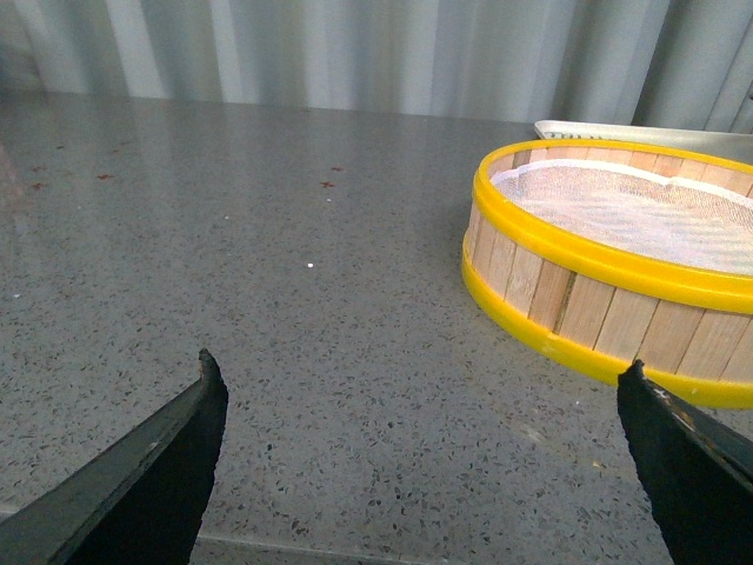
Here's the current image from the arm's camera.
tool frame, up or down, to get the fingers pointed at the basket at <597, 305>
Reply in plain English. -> You'd move down.
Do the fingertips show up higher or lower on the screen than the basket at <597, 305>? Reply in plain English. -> In the picture, the fingertips appear lower than the basket at <597, 305>.
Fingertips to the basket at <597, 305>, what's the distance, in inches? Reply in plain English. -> Around 5.9 in to the basket at <597, 305>.
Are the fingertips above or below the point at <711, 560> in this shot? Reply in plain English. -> The fingertips appear above the point at <711, 560> in the shot.
